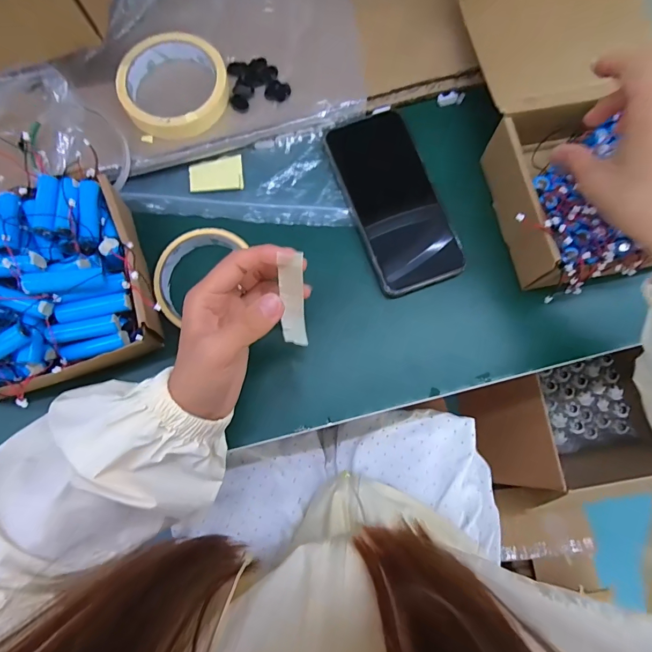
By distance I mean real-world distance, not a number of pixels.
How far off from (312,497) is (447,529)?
158mm

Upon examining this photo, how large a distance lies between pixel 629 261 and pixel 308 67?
32.0cm

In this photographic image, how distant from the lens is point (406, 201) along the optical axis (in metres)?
0.369

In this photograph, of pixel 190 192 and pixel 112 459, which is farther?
pixel 190 192

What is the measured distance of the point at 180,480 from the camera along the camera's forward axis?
0.936ft

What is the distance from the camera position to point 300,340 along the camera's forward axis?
291 mm

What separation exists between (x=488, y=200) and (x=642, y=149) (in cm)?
12.4

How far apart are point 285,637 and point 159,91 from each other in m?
0.484

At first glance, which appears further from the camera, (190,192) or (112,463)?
(190,192)

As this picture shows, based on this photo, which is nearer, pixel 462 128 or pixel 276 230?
pixel 276 230

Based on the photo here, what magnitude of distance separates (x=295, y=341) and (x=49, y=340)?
178mm

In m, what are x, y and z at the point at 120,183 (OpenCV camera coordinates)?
(-0.183, -0.124, 0.350)

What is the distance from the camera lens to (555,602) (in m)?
0.221

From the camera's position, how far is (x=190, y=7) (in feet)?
1.282

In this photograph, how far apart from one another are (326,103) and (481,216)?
0.175 metres

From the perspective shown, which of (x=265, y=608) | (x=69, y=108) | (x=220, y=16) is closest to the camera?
(x=265, y=608)

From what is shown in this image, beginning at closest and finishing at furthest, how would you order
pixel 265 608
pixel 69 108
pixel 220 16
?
pixel 265 608 → pixel 69 108 → pixel 220 16

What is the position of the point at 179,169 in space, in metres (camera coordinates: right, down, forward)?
(-0.138, -0.143, 0.370)

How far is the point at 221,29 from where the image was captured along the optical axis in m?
0.382

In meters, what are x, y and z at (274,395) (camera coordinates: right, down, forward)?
(-0.045, 0.061, 0.333)

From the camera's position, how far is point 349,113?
0.379m

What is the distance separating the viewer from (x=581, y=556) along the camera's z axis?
2.511 feet

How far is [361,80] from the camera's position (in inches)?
15.02
